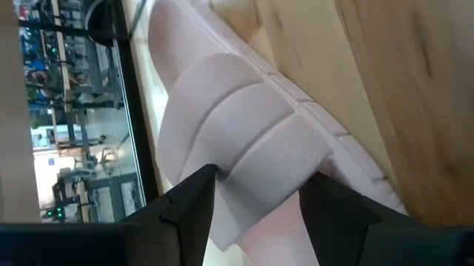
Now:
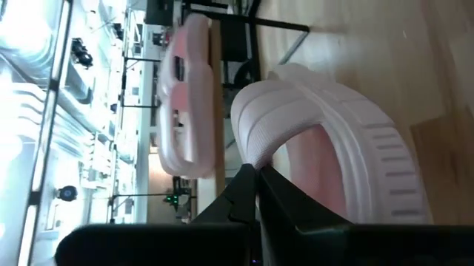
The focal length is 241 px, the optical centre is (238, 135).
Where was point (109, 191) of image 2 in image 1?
out of view
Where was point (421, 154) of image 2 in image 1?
[360, 43]
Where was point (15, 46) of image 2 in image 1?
out of view
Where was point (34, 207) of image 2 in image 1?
out of view
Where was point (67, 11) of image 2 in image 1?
out of view
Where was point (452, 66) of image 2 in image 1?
out of view
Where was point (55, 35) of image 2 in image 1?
out of view
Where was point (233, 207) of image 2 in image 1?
on the gripper
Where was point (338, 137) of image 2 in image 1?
moved
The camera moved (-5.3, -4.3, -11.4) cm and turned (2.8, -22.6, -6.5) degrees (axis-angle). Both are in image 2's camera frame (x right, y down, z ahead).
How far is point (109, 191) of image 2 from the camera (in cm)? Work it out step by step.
Match in image 1: out of view, so can't triangulate
Depth by eye ≈ 354.2 cm
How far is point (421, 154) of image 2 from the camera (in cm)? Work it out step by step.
Match in image 1: (360, 43)
Lens distortion: small
Corrected for the turn = (360, 43) rotated by (-2.8, 22.6, 6.5) degrees = (529, 50)
Disparity in x = 529 − 421 = 108 px
Pixels from centre = 529 − 238 = 291 px
Depth = (focal length × move right − pixels from centre × move ahead) / disparity = (241 × (-5.3) − 291 × (-11.4)) / 108 = (-1277.3 − (-3317.4)) / 108 = 2040.1 / 108 = 18.9 cm
